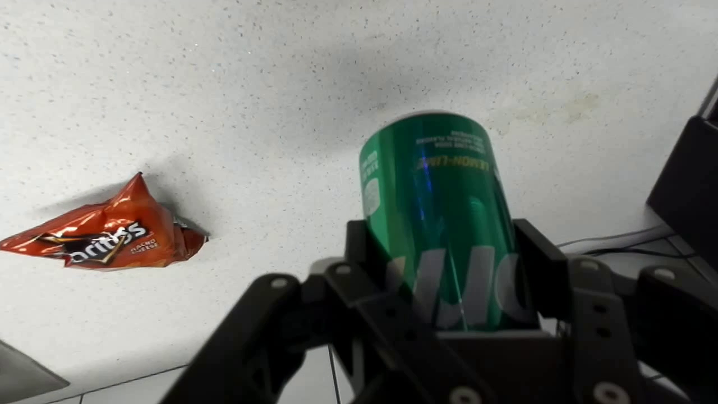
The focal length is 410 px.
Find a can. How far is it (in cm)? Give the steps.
Pixel: (438, 179)
Edges: (378, 245), (508, 209)
Apparent size = √((508 − 378)² + (245 − 209)²) = 135 px
Actual size ≈ 4.8 cm
Distance = focal length × actual size ÷ apparent size = 410 × 4.8 ÷ 135 = 14.6 cm
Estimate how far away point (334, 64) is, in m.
0.368
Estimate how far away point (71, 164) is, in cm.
38.1
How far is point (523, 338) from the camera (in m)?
0.096
